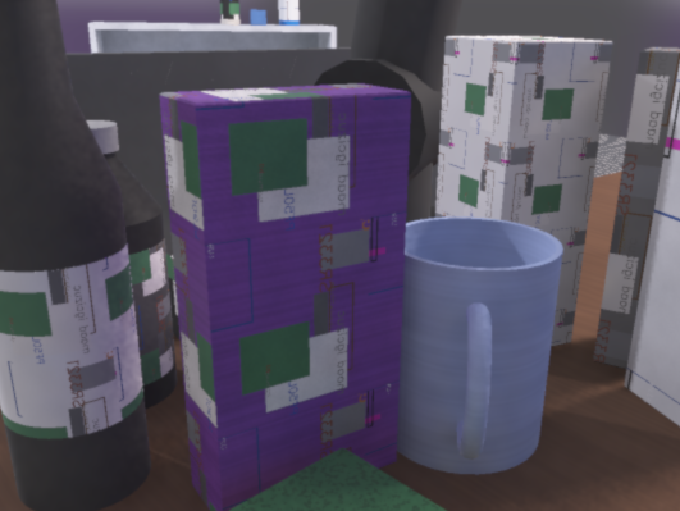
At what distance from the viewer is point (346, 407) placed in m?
0.317

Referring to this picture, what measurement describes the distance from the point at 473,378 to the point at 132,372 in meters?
0.150

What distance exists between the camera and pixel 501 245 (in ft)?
1.235

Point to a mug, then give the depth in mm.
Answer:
(446,342), 317 mm

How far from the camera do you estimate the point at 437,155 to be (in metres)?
0.595

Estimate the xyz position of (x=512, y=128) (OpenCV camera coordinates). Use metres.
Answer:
(0.099, -0.073, 0.400)

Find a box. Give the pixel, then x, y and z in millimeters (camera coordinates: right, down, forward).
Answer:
(524, 140), at (108, -67, 405)

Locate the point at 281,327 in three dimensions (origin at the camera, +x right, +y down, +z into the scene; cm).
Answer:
(-2.4, 2.9, 28.5)

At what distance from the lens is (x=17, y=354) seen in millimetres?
285

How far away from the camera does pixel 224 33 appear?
217.0cm

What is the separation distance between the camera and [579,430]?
0.372 meters

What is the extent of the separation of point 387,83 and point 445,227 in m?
0.196

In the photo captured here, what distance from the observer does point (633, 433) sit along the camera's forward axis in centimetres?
36.9

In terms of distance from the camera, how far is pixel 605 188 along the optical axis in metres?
0.903
